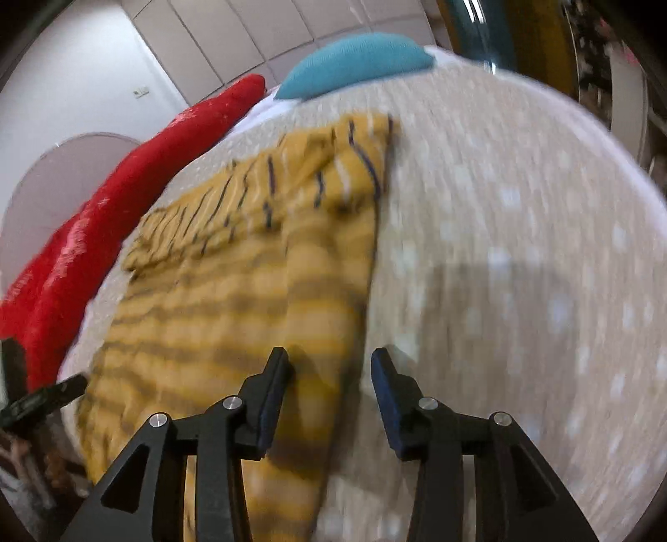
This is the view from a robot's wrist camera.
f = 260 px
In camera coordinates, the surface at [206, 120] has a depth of 26.4 inches.
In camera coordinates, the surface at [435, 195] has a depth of 7.3 inches.
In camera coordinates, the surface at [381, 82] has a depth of 17.7 inches.
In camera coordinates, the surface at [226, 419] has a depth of 2.6 inches.
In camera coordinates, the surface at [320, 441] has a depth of 4.3 inches.
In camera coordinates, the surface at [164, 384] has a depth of 6.7 inches.
